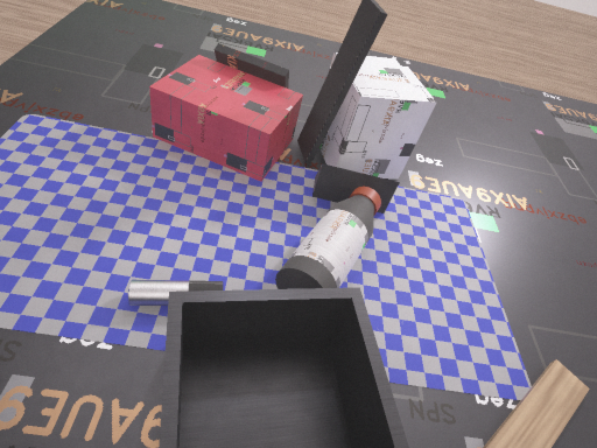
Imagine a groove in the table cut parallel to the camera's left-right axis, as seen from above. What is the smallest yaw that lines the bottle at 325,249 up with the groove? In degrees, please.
60
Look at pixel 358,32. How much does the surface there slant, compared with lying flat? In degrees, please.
79
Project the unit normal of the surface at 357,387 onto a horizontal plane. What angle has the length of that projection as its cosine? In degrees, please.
0
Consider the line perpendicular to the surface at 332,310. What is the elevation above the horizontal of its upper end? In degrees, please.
0
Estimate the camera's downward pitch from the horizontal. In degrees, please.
45
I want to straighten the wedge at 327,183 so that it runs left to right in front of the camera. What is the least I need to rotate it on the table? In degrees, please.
7
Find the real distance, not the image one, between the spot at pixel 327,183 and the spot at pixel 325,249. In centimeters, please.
11
